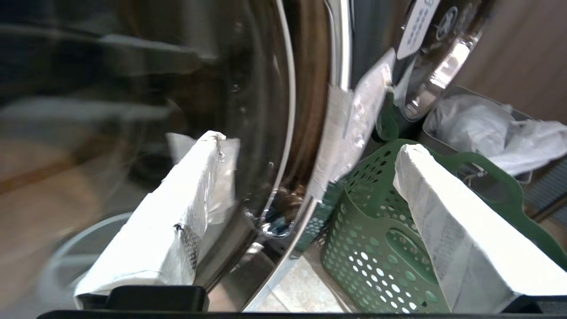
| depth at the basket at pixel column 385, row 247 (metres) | 0.429 |
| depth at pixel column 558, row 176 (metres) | 0.759 |
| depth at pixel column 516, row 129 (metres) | 0.707 |
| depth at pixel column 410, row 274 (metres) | 0.413 |
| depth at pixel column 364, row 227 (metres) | 0.447 |
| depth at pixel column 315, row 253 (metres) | 0.611 |
